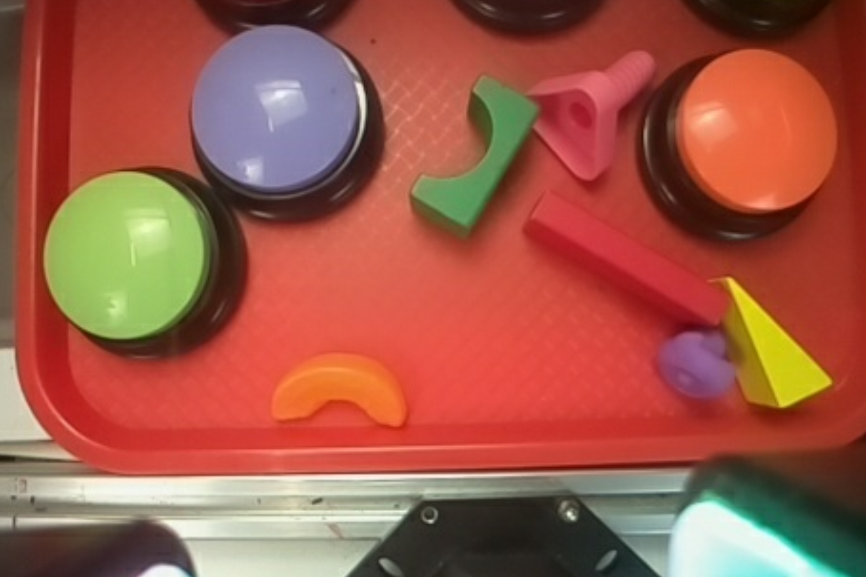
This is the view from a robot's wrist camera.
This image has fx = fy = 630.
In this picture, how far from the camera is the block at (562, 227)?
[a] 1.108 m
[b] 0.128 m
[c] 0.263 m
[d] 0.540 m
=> c
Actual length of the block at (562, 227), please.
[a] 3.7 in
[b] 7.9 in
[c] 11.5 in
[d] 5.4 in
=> a
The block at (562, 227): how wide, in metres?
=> 0.019 m
